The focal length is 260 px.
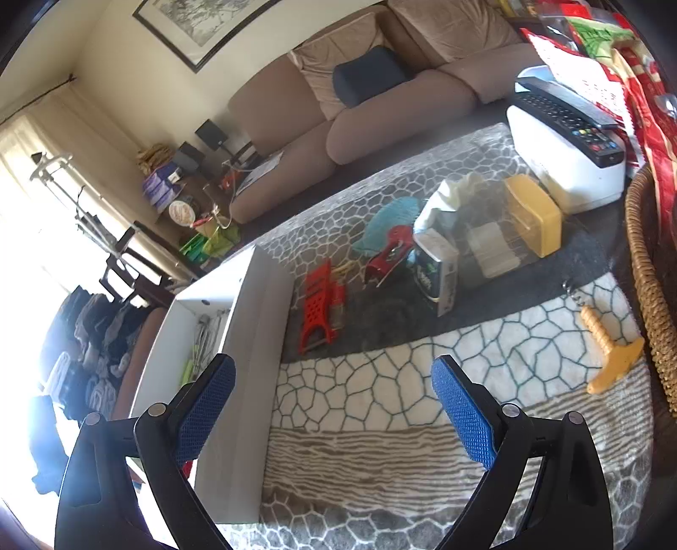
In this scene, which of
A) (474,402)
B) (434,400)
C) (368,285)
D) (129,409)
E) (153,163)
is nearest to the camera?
(474,402)

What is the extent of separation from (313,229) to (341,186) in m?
0.588

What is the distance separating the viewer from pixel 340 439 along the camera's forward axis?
9.40 inches

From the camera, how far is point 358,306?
1.117ft

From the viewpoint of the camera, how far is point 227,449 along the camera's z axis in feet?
0.752

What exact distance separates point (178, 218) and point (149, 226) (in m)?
0.257

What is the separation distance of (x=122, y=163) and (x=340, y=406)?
2.320 metres

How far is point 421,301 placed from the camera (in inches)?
11.27

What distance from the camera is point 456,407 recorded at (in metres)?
0.081

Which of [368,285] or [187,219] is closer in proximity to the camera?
[368,285]

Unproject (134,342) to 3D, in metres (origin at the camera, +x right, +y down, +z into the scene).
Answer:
(-0.886, 0.277, 0.894)

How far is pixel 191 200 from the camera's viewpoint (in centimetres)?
162.5

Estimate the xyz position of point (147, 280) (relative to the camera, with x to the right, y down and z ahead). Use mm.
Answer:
(-836, 1, 958)

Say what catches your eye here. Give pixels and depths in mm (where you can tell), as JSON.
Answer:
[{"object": "red grater", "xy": [317, 313], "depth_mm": 352}, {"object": "teal cloth", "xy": [389, 224], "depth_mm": 375}, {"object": "yellow corkscrew", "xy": [609, 356]}, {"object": "wicker basket", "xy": [652, 275]}, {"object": "small printed carton", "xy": [436, 267], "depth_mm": 220}]

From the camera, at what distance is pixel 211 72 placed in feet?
4.000

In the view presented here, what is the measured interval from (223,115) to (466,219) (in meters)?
1.888

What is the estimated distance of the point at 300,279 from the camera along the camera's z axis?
45.7 cm

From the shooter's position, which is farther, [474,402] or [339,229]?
[339,229]
